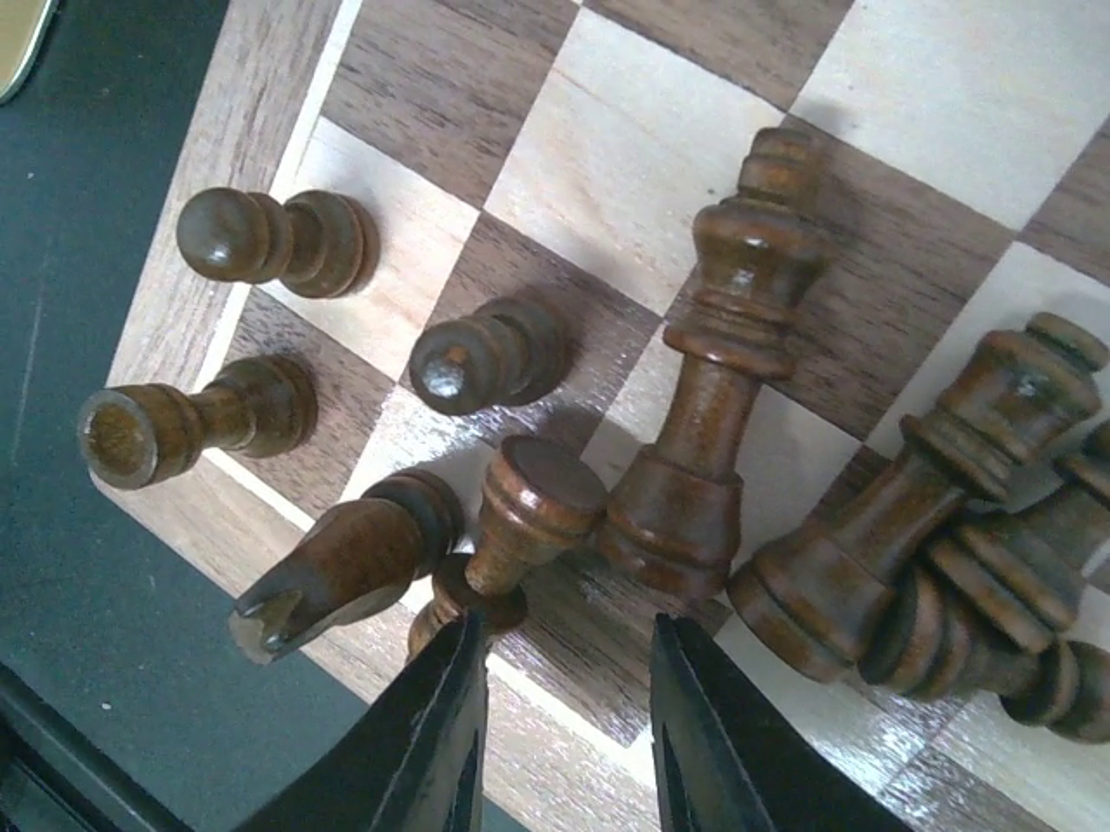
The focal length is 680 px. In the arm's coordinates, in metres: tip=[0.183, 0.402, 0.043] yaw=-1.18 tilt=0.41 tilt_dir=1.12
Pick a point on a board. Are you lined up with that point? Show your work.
Board: pixel (526, 143)
Where the gripper would land: (584, 624)
Error right in the image: about -0.007 m
Error up in the image: about 0.071 m
Image right, in the arm's axes = (cos(yaw), sin(yaw)) = (cos(-1.18), sin(-1.18)) = (0.381, -0.925)
Image up, in the arm's axes = (-sin(yaw), cos(yaw)) = (0.925, 0.381)
Move = error right * image right + error up * image up = -0.007 * (0.381, -0.925) + 0.071 * (0.925, 0.381) = (0.063, 0.034) m
Target = tip + move = (0.183, 0.402) + (0.063, 0.034) = (0.246, 0.436) m
Length of the move = sqrt(0.063^2 + 0.034^2) = 0.072 m
Lined up (within 0.02 m)? 0.072 >= 0.02, so no
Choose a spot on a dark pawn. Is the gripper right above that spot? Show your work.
Dark pawn: pixel (314, 243)
Where the gripper would land: (584, 624)
Error right in the image: about -0.035 m
Error up in the image: about 0.058 m
Image right, in the arm's axes = (cos(yaw), sin(yaw)) = (cos(-1.18), sin(-1.18)) = (0.381, -0.925)
Image up, in the arm's axes = (-sin(yaw), cos(yaw)) = (0.925, 0.381)
Move = error right * image right + error up * image up = -0.035 * (0.381, -0.925) + 0.058 * (0.925, 0.381) = (0.040, 0.054) m
Target = tip + move = (0.183, 0.402) + (0.040, 0.054) = (0.223, 0.456) m
Length of the move = sqrt(0.040^2 + 0.054^2) = 0.067 m
Lined up (within 0.02 m)? 0.067 >= 0.02, so no
